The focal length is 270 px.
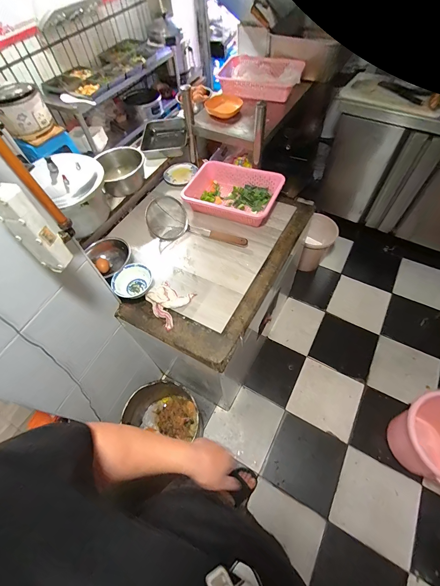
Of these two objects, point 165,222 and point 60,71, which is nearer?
point 165,222

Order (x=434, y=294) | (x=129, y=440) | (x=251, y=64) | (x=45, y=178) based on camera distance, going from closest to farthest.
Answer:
1. (x=129, y=440)
2. (x=45, y=178)
3. (x=251, y=64)
4. (x=434, y=294)

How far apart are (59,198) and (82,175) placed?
0.108 metres

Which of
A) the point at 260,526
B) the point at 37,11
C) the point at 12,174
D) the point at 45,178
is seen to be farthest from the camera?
the point at 37,11

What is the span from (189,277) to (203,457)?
55.4 centimetres

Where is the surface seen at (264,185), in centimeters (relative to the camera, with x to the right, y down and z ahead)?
(17.2, -41.8, 106.7)

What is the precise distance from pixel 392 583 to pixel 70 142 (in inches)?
113.17

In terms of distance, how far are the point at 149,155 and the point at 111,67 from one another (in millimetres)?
1380

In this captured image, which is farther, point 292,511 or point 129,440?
point 292,511

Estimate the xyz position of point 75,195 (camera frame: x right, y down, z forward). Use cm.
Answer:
(-43.0, -29.2, 81.7)

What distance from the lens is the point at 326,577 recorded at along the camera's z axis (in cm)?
99.8

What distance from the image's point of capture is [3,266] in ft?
1.666

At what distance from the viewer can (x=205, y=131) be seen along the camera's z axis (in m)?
1.099

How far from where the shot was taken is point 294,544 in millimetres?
1034

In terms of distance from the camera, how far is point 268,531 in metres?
1.072

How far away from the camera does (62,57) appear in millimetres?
2072

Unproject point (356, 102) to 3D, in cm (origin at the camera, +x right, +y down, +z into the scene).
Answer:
(66.4, -93.1, 133.6)

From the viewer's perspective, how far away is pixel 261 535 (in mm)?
1070

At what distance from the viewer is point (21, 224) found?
441mm

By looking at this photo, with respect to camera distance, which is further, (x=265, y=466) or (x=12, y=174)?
(x=265, y=466)

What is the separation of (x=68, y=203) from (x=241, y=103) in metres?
0.800

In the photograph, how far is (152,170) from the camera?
1.175 meters

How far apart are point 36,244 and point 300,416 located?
1203 millimetres
